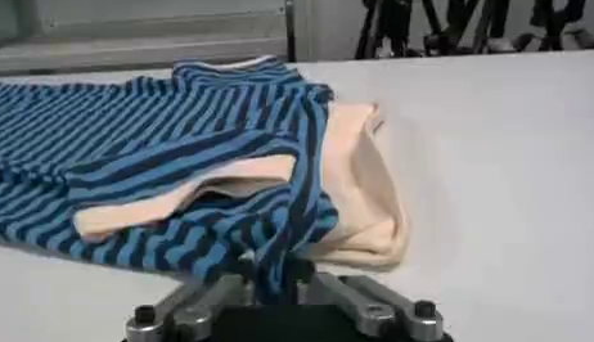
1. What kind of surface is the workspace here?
It's a plain white, smooth tabletop.
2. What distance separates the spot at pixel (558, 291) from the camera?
Approx. 21 centimetres.
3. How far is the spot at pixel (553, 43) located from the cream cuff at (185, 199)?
Approx. 120 centimetres.
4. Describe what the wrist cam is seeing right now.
A blue and dark striped garment with cream trim lies bunched up on a white surface. The gripper's metal linkages show at the bottom edge, right up against the fabric. Some black equipment is visible in the background.
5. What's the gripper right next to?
the striped fabric
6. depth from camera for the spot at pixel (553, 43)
Approx. 116 centimetres.
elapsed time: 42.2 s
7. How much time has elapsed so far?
42.2 s have elapsed.
